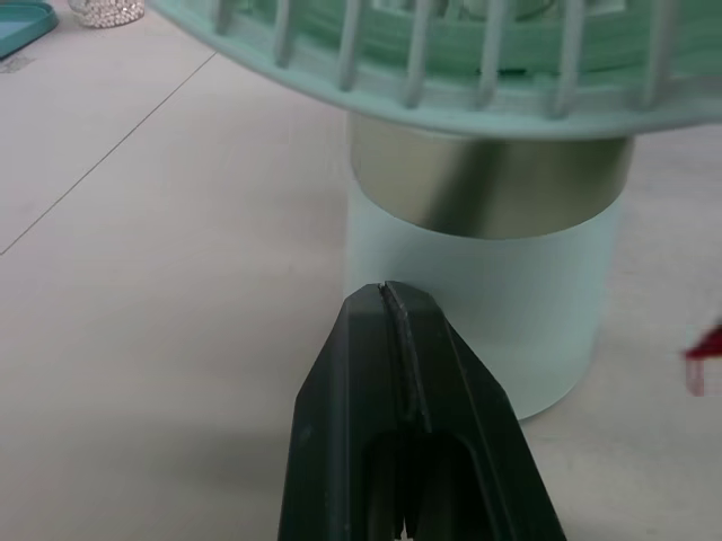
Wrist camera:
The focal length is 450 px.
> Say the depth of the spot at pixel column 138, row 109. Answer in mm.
260 mm
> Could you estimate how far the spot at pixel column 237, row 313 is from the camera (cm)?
15.3 cm
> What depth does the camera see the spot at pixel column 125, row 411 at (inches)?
5.1 in
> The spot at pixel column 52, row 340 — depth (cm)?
14.9 cm
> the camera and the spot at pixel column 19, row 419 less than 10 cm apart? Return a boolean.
False
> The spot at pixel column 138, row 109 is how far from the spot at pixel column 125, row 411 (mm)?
199 mm
